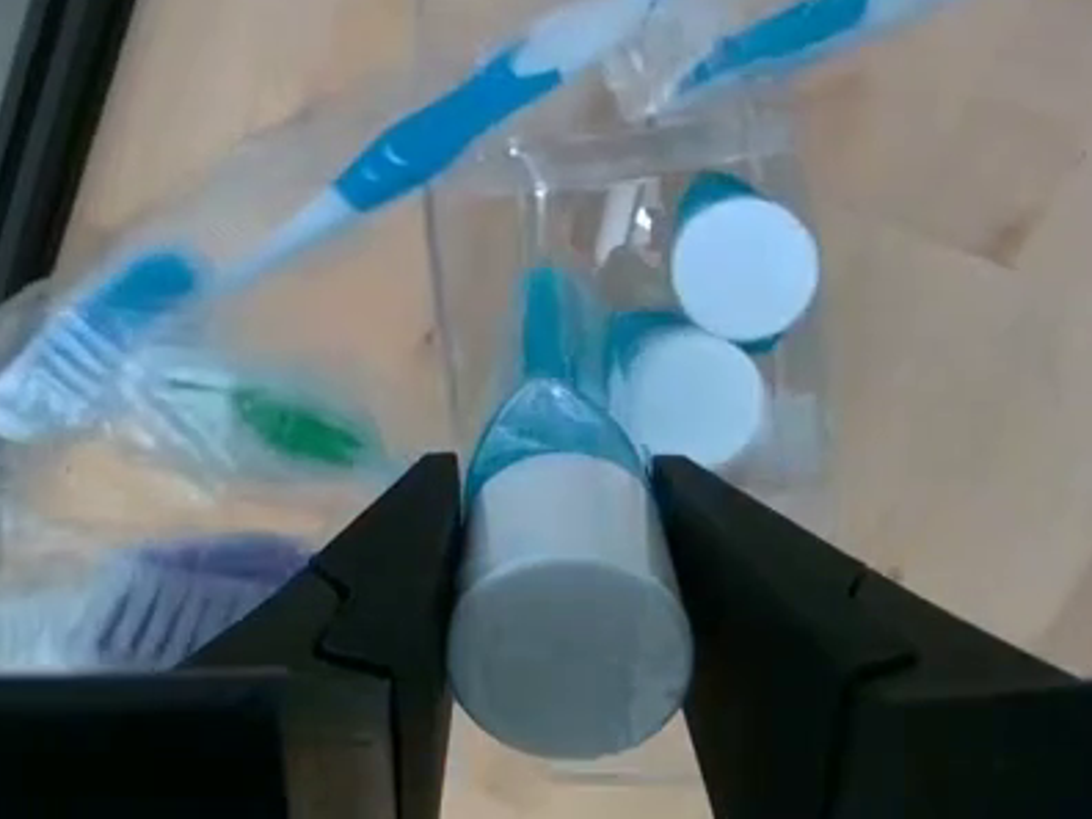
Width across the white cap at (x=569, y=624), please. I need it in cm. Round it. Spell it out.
Two centimetres

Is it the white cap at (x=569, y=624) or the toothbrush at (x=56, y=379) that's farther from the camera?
The toothbrush

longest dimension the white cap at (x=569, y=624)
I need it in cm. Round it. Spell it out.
Three centimetres

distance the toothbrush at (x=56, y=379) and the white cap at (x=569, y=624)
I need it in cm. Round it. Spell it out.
Twenty-four centimetres

